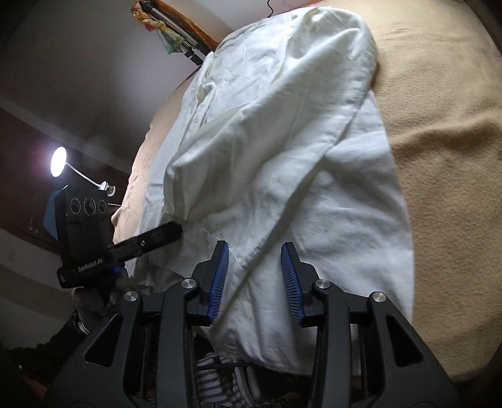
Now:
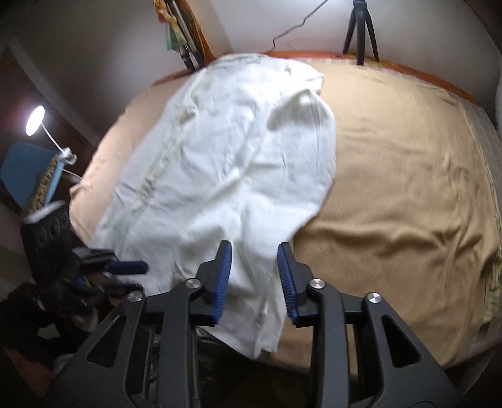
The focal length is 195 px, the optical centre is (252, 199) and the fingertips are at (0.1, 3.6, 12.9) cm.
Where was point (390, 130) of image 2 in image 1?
[427, 26]
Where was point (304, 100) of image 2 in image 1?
[317, 17]
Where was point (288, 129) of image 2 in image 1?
[315, 48]
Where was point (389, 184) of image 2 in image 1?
[462, 70]
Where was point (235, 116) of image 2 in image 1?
[256, 69]
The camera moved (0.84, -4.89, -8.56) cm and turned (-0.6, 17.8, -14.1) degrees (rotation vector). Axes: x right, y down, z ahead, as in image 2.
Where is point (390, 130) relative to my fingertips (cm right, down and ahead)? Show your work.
Same point in image 1: (427, 26)
Lens distortion: too large to triangulate
Depth ≈ 22.3 cm
Right of the camera ≈ 20.8 cm
Down from the camera ≈ -10.3 cm
From the fingertips = (right, down, depth) - fingertips = (20.8, -10.3, 22.3) - (0.1, 3.6, 12.9) = (20.7, -13.9, 9.4) cm
Would the fingertips close on that exact spot? no
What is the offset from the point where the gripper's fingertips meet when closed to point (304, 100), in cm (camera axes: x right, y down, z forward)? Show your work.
Same point in image 1: (317, 17)
Lens distortion: too large to triangulate
Depth ≈ 24.9 cm
Right of the camera ≈ 7.6 cm
Down from the camera ≈ -14.4 cm
From the fingertips = (right, down, depth) - fingertips = (7.6, -14.4, 24.9) - (0.1, 3.6, 12.9) = (7.5, -18.0, 12.0) cm
Would the fingertips close on that exact spot? no
